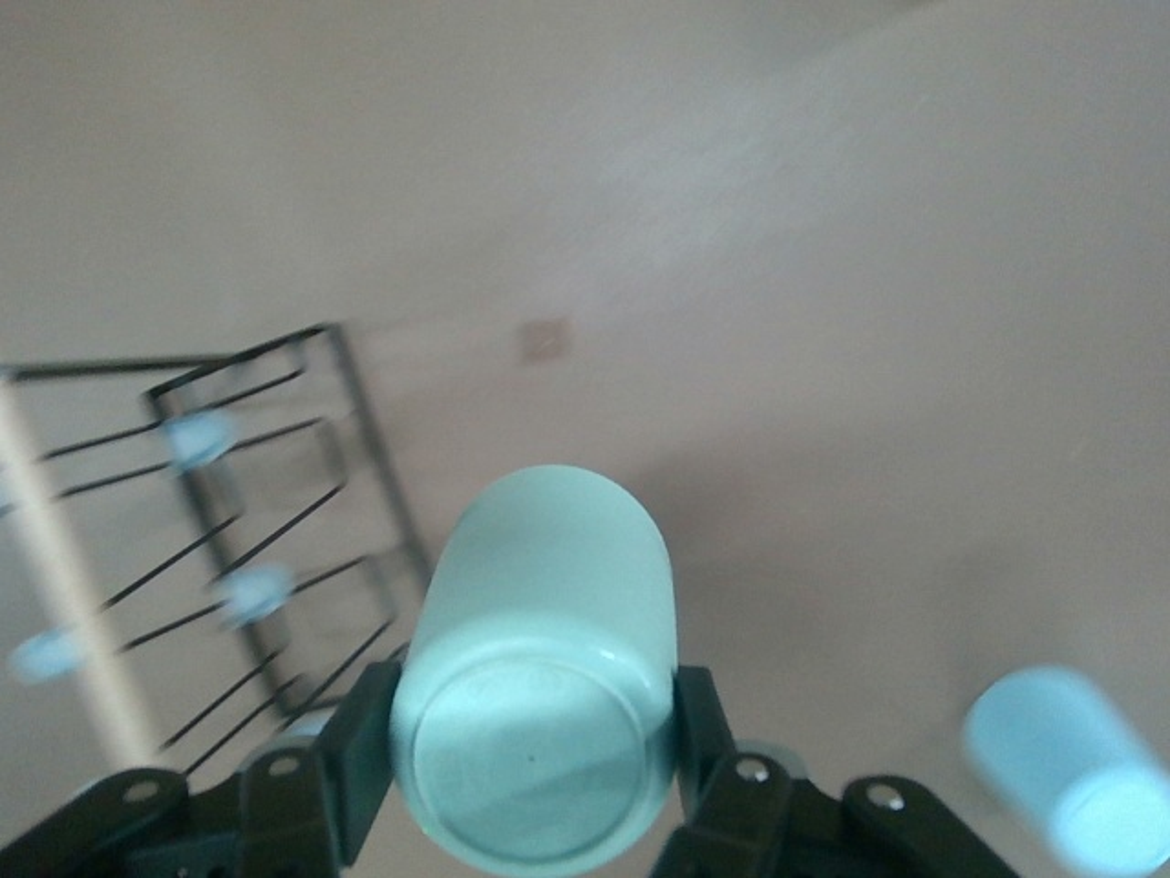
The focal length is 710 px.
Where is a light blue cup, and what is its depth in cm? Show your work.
Pixel: (534, 699)
Edges: (405, 667), (671, 676)
Size in pixels = √((671 − 405)² + (676 − 667)²) = 266 px
Real size ≈ 5.1 cm
Depth = focal length × real size ÷ size in pixels = 710 × 5.1 ÷ 266 = 13.6 cm
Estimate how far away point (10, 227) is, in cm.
43.1
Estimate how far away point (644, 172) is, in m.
0.384
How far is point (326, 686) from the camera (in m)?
0.438
